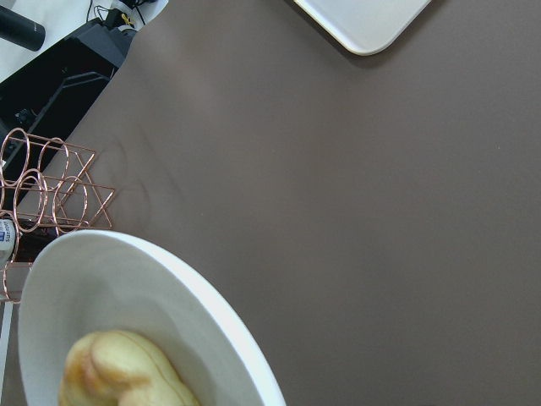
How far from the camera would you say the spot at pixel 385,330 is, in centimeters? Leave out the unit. 38
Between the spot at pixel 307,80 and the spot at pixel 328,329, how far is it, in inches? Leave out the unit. 11
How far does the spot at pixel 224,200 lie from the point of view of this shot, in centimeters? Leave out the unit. 50
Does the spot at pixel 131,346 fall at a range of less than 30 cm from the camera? Yep.
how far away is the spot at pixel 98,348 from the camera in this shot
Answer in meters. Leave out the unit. 0.19
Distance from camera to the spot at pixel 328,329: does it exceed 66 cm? Nope.
